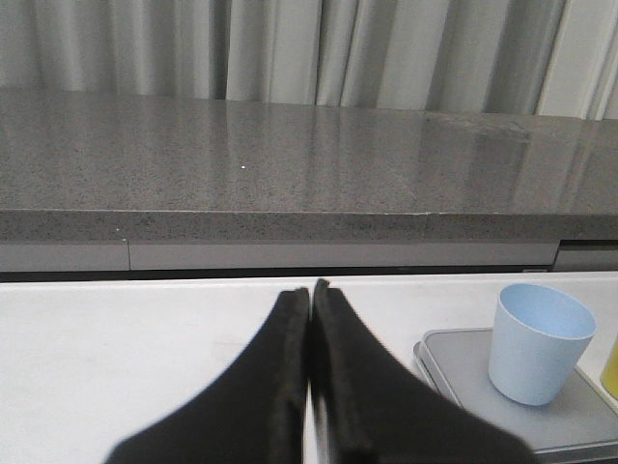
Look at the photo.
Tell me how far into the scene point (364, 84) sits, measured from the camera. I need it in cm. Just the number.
118.5

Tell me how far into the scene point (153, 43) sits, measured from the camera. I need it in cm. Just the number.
105.7

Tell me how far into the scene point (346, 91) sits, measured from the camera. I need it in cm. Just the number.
117.2

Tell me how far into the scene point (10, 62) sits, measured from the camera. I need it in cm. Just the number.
102.2

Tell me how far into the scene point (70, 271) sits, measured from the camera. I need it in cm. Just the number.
58.1

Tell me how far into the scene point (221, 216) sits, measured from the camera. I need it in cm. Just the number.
56.5

